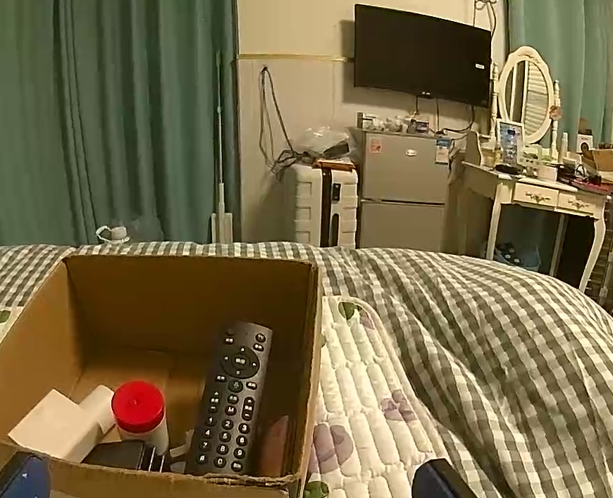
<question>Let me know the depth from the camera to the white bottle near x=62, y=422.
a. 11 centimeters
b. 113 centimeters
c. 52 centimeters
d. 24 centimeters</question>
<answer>d. 24 centimeters</answer>
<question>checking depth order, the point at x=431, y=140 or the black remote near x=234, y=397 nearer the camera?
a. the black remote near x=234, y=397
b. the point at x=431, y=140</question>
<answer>a. the black remote near x=234, y=397</answer>
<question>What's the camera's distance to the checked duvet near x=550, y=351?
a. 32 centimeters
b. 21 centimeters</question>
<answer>a. 32 centimeters</answer>
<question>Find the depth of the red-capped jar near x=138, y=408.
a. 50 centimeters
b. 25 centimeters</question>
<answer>b. 25 centimeters</answer>
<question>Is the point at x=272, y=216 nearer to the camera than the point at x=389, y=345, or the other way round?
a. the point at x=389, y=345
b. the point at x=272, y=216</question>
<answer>a. the point at x=389, y=345</answer>
